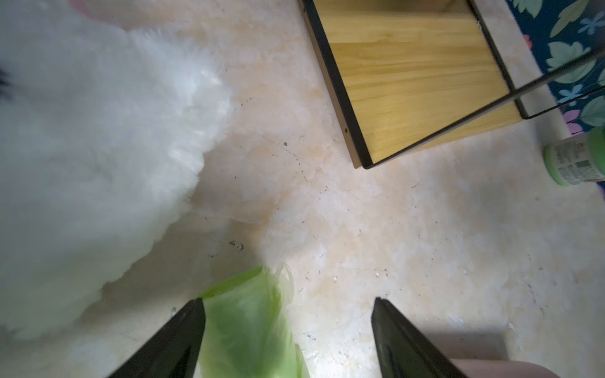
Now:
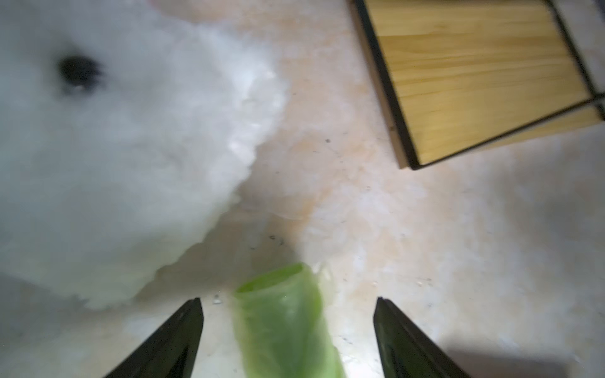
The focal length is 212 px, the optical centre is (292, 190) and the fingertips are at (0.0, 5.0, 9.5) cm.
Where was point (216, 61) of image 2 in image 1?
[152, 69]
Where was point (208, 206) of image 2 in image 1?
[150, 217]
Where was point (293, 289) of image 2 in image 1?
[251, 292]
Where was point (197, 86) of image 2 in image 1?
[128, 95]
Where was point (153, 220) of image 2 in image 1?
[85, 236]
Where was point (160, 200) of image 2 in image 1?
[91, 214]
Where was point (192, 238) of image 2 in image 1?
[135, 251]
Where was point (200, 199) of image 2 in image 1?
[139, 211]
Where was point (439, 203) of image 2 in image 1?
[392, 199]
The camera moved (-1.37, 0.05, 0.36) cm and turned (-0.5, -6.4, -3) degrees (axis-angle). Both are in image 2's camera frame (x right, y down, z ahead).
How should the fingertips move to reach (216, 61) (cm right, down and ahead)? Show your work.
Same point in image 1: (152, 69)
Lens distortion: small
With the camera's turn undone = (152, 69) rotated by (0.5, 6.4, 3) degrees = (189, 68)
Disparity in x = 189 - 216 = -27 px
Pixels from centre = 189 - 292 = -103 px
Depth = (focal length * move right - pixels from centre * move ahead) / disparity = (212 * (-1.37) - (-103) * 0.36) / (-27) = (-290.44 - (-37.08)) / (-27) = -253.36 / (-27) = 9.4 cm
Right of the camera ≈ -3.4 cm
Down from the camera ≈ -5.3 cm
From the fingertips = (right, down, depth) - fingertips = (-3.4, -5.3, 9.4) - (0.0, 5.0, 9.5) = (-3.4, -10.3, -0.1) cm
Between the fingers? no
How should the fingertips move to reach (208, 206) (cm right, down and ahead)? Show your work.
Same point in image 1: (150, 217)
Lens distortion: small
With the camera's turn undone = (150, 217) rotated by (0.5, 6.4, 3) degrees = (181, 207)
Disparity in x = 181 - 208 = -27 px
Pixels from centre = 181 - 292 = -111 px
Depth = (focal length * move right - pixels from centre * move ahead) / disparity = (212 * (-1.37) - (-111) * 0.36) / (-27) = (-290.44 - (-39.96)) / (-27) = -250.48 / (-27) = 9.3 cm
Right of the camera = (x - centre x) * depth / focal length = (208 - 292) * 9.3 / 212 = -3.7 cm
Down from the camera = (y - centre y) * depth / focal length = (206 - 190) * 9.3 / 212 = 0.7 cm
From the fingertips = (right, down, depth) - fingertips = (-3.7, 0.7, 9.3) - (0.0, 5.0, 9.5) = (-3.7, -4.3, -0.2) cm
Between the fingers? no
